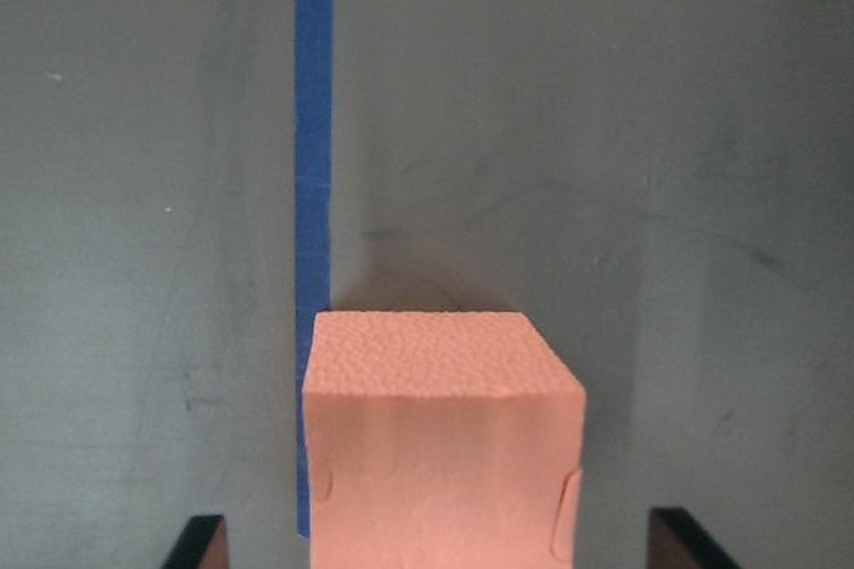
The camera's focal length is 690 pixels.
Aim at the orange block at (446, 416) image vertical direction: up
the orange block z distance from camera: 14.3 cm
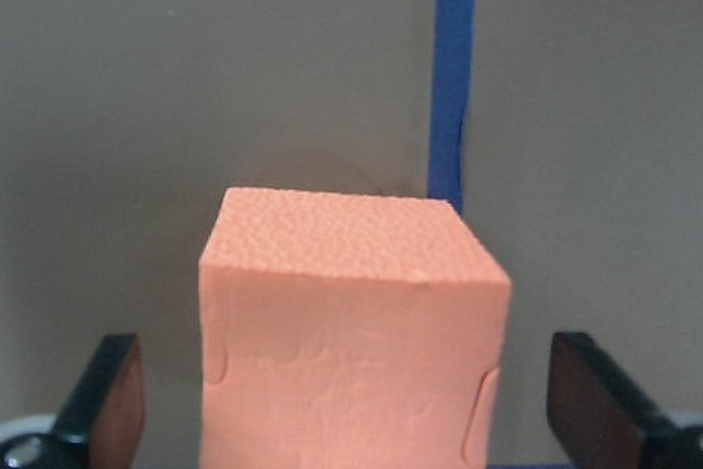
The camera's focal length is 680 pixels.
Aim at the orange block image vertical direction: up
the orange block z distance from camera: 12.6 cm
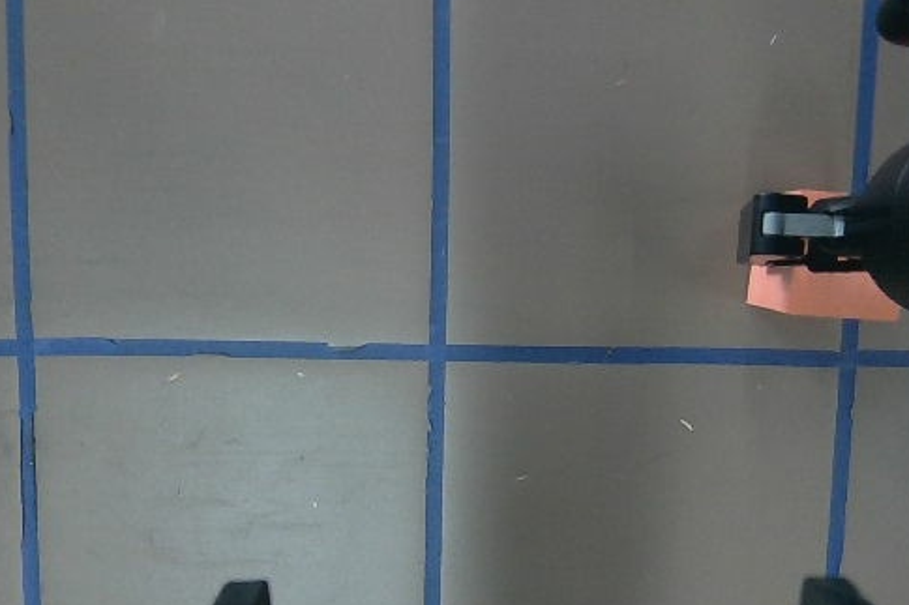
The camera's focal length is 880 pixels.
Aim at the orange block image vertical direction: up
the orange block z distance from camera: 46.6 cm
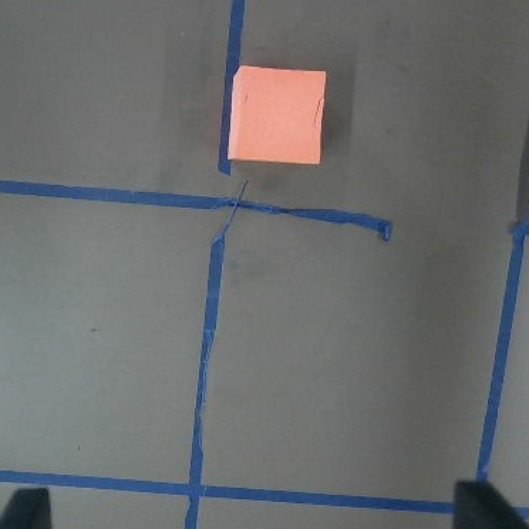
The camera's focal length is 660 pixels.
Aim at the orange block image vertical direction: up
the orange block z distance from camera: 44.2 cm
